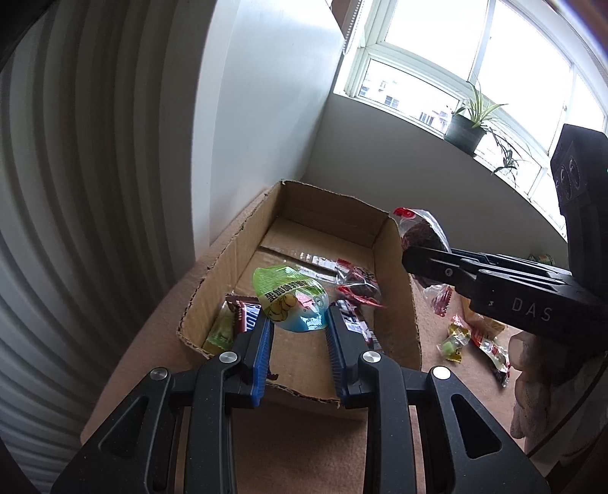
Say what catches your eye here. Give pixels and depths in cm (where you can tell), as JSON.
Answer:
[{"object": "potted plant", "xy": [466, 131], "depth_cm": 56.2}, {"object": "bay window", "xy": [475, 57]}]

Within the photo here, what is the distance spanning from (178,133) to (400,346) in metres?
0.26

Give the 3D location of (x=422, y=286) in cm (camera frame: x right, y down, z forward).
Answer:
(8.1, 2.2, 13.9)

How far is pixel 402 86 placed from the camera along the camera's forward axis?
1.08 metres

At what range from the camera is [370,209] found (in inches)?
12.19

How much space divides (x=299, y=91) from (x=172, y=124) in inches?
12.70

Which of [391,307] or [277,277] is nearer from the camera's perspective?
[277,277]

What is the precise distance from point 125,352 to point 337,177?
79.1 centimetres

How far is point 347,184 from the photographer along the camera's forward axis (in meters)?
0.80

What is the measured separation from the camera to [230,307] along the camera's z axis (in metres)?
0.20

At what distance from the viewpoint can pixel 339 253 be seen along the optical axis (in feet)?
1.02

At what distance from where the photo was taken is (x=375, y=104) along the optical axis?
3.863 ft

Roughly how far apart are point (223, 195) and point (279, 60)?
201mm

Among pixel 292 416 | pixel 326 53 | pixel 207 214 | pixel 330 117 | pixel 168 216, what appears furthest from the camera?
pixel 330 117

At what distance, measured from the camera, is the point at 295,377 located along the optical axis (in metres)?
0.17

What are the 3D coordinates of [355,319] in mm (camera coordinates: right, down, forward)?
(52, 61, 207)

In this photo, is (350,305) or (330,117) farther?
(330,117)

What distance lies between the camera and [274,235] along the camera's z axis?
0.988 feet
